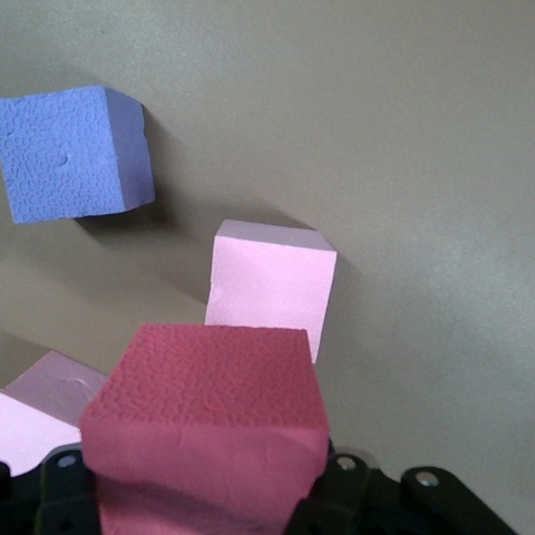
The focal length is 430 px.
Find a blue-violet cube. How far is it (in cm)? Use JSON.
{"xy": [69, 153], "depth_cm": 20.5}
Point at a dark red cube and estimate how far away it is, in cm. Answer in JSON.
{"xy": [210, 422], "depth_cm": 10.0}
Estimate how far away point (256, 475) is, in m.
0.102
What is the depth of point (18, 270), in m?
0.283
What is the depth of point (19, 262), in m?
0.282
